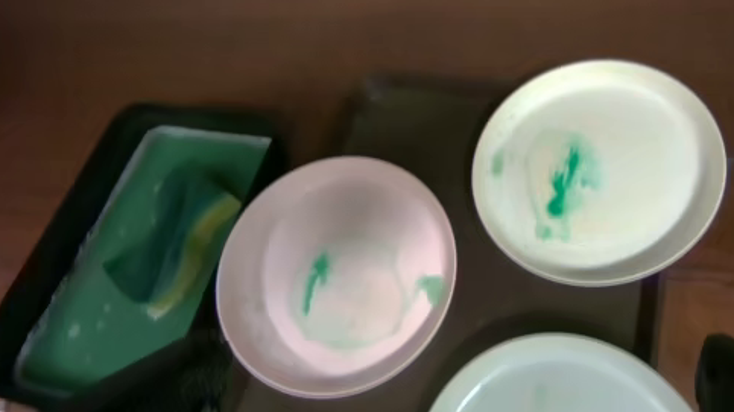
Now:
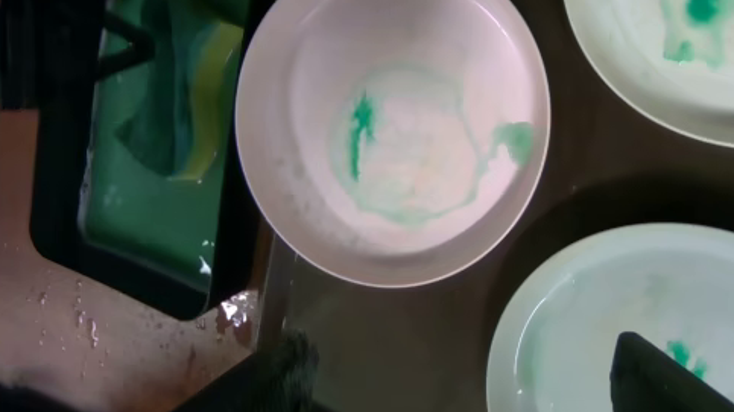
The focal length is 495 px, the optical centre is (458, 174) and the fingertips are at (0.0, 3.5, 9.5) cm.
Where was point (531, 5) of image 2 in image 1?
[450, 201]
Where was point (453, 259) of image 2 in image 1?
[378, 374]
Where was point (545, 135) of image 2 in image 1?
[451, 283]
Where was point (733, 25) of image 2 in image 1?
[573, 218]
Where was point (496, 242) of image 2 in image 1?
[416, 356]
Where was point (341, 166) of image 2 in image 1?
[296, 303]
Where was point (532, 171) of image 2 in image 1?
[441, 307]
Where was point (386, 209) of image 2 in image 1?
[328, 338]
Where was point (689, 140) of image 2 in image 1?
[554, 284]
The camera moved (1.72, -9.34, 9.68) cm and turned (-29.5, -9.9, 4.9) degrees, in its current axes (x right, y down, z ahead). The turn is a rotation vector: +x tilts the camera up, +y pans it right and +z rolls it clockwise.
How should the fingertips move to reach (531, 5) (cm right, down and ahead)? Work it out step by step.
Same point in image 1: (450, 201)
Lens distortion: small
Corrected for the turn = (450, 201) rotated by (29.5, 9.9, -4.9) degrees = (533, -77)
Parallax in y = -77 - 5 = -82 px
Pixels from centre = -77 - 174 = -251 px
Depth = (focal length × move down - pixels from centre × move ahead) / parallax = (495 × (-9.34) - (-251) × 9.68) / (-82) = (-4623.3 - (-2429.68)) / (-82) = -2193.62 / (-82) = 26.8 cm
Right of the camera = (x - centre x) × depth / focal length = (531 - 458) × 26.8 / 495 = 4.0 cm
Down from the camera = (y - centre y) × depth / focal length = (5 - 174) × 26.8 / 495 = -9.1 cm
From the fingertips = (right, down, depth) - fingertips = (4.0, -9.1, 26.8) - (0.0, 3.5, 9.5) = (4.0, -12.6, 17.3) cm
Would closing now pinch that exact spot? no
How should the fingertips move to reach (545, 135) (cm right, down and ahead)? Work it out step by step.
Same point in image 1: (451, 283)
Lens distortion: small
Corrected for the turn = (451, 283) rotated by (29.5, 9.9, -4.9) degrees = (538, 18)
Parallax in y = 18 - 135 = -117 px
Pixels from centre = 18 - 174 = -156 px
Depth = (focal length × move down - pixels from centre × move ahead) / parallax = (495 × (-9.34) - (-156) × 9.68) / (-117) = (-4623.3 - (-1510.08)) / (-117) = -3113.22 / (-117) = 26.6 cm
Right of the camera = (x - centre x) × depth / focal length = (545 - 458) × 26.6 / 495 = 4.7 cm
Down from the camera = (y - centre y) × depth / focal length = (135 - 174) × 26.6 / 495 = -2.1 cm
From the fingertips = (right, down, depth) - fingertips = (4.7, -2.1, 26.6) - (0.0, 3.5, 9.5) = (4.7, -5.6, 17.1) cm
Would closing now pinch that exact spot? no
